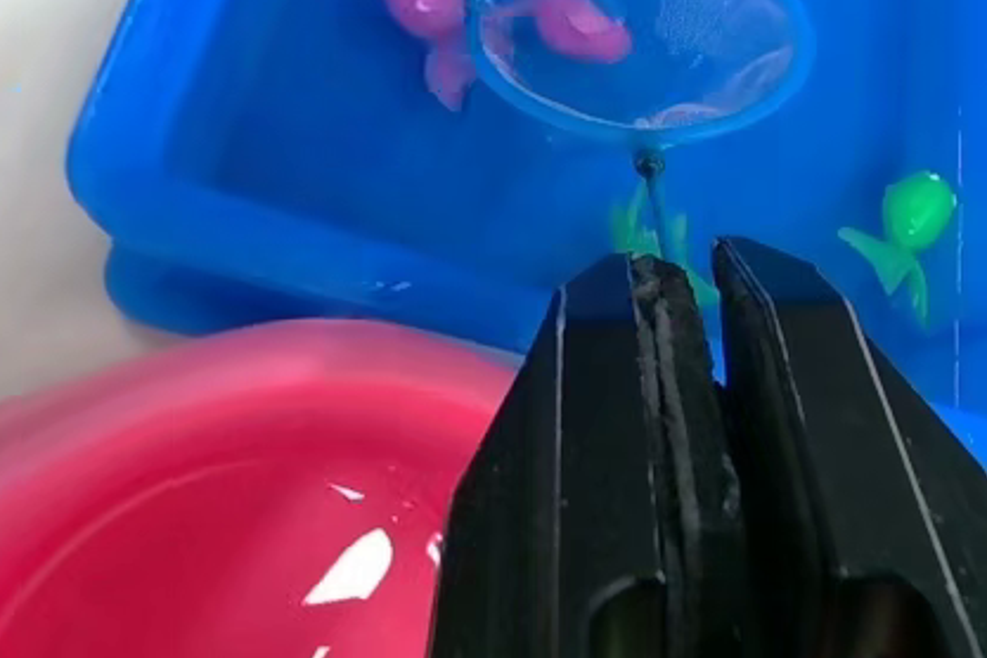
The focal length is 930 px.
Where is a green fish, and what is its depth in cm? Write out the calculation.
Location: (919, 204)
Edges: (880, 278), (956, 210)
Apparent size = sqrt((956 - 880)^2 + (278 - 210)^2) = 102 px
Physical size: about 2.5 cm
Depth = focal length * physical size / apparent size = 930 * 2.5 / 102 = 22.8 cm
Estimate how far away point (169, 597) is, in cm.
14.8
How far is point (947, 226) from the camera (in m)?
0.228
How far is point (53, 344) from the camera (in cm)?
16.0
